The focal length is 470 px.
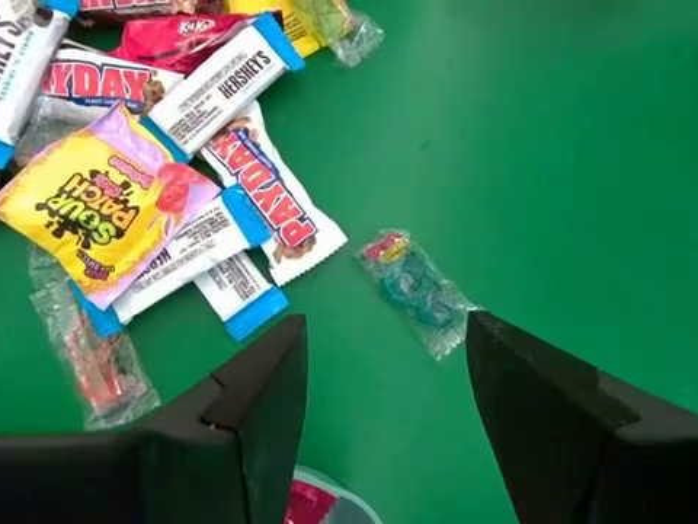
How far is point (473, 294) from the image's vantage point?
267 mm

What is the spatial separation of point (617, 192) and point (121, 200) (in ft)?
0.923

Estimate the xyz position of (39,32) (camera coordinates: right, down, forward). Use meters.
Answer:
(-0.151, -0.112, 0.225)

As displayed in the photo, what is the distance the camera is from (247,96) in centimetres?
24.4

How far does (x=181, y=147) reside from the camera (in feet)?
0.791

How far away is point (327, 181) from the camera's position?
265 millimetres

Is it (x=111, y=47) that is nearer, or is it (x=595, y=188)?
(x=111, y=47)

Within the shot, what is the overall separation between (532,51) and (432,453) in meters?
0.250

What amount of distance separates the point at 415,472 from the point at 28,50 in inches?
11.18

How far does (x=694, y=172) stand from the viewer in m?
0.304

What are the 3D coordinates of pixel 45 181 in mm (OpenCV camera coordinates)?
(-141, -38, 216)

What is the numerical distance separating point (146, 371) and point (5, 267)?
88mm

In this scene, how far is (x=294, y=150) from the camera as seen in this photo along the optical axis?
26.5 cm

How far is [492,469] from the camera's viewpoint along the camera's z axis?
0.253m

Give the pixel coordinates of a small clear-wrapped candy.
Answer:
[410,284]

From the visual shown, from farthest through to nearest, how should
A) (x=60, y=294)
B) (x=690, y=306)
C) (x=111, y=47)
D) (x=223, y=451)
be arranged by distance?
(x=690, y=306), (x=111, y=47), (x=60, y=294), (x=223, y=451)

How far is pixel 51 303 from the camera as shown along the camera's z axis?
22.7cm

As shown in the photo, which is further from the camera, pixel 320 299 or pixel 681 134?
pixel 681 134
